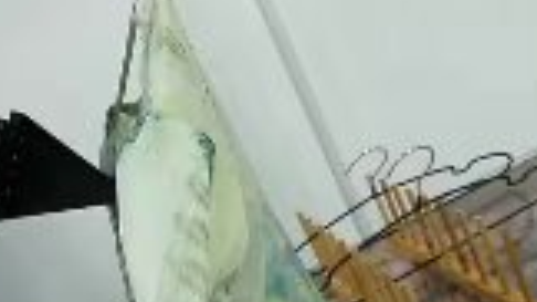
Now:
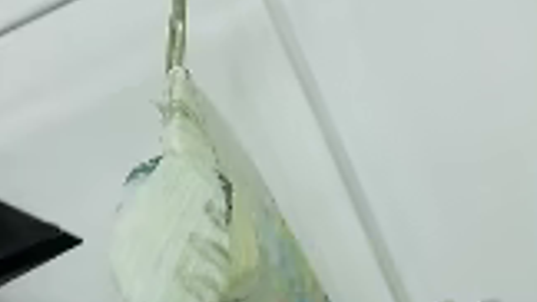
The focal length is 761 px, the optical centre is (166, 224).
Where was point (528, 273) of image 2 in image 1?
[455, 113]
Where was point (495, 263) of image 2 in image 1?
[424, 104]
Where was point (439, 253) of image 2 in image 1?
[369, 96]
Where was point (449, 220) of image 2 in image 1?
[380, 61]
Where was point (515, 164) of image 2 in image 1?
out of view
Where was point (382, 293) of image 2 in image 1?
[313, 139]
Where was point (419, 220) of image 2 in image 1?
[350, 62]
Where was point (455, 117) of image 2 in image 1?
out of view
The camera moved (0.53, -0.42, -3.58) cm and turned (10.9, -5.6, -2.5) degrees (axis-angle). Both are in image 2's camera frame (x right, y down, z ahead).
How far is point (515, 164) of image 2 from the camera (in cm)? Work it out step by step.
Same point in image 1: out of view, so can't triangulate
Depth by eye ≈ 110.0 cm
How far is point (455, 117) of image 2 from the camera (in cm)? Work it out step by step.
Same point in image 1: out of view, so can't triangulate
Depth by eye ≈ 110.7 cm
